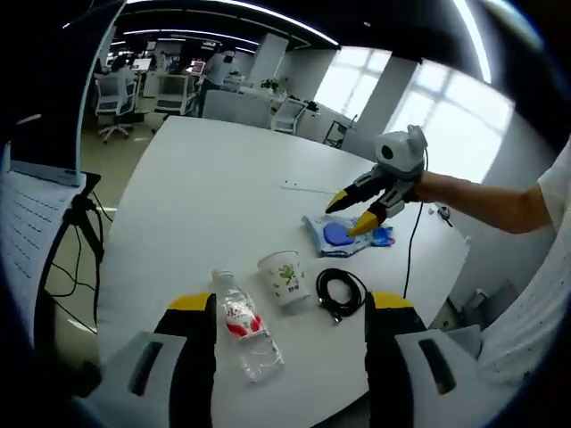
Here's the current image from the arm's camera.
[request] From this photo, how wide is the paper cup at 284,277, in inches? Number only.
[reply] 2.2
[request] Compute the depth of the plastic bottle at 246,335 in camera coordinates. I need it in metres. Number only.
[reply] 0.184
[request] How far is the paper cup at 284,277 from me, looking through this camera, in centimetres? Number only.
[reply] 27.2
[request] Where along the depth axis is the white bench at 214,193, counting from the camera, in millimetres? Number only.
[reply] 442
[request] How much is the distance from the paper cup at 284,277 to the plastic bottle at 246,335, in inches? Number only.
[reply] 4.3
